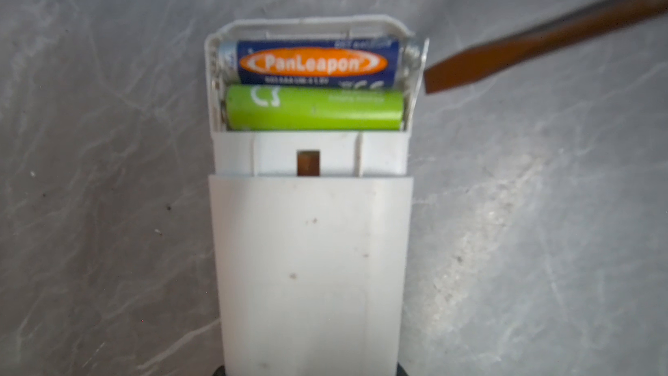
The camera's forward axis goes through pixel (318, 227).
[request] x, y, z in centimetres of the green cylindrical battery relative to the camera (x right, y down, z forward)?
[reply] -1.2, -2.7, 6.7
[request] Roughly where is the orange label relative to the camera, in centimetres? Use x right, y down, z forward for the axes and give x, y, z.
[reply] -0.4, -3.7, 6.5
